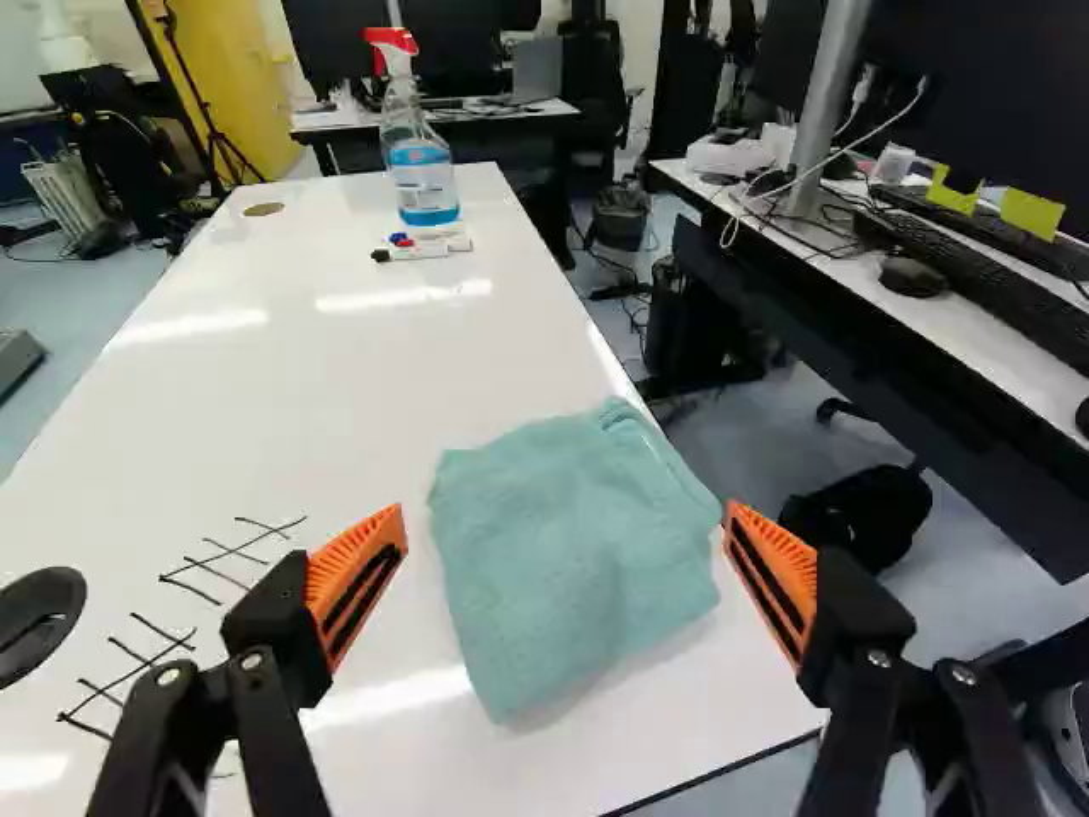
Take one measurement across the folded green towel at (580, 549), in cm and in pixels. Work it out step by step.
Actual span ≈ 17.1 cm
Opposite edges: (538, 422), (618, 664)
Apparent span = √((618 - 538)² + (664 - 422)²) = 255 px
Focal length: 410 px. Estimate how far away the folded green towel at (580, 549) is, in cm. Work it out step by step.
Depth = focal length · actual span / apparent span = 410 · 17.1 / 255 = 27.5 cm
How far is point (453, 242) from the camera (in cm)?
67.0
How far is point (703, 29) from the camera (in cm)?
284.7
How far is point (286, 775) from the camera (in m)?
0.08
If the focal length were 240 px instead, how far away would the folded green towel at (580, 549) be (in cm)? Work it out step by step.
Depth = focal length · actual span / apparent span = 240 · 17.1 / 255 = 16.1 cm
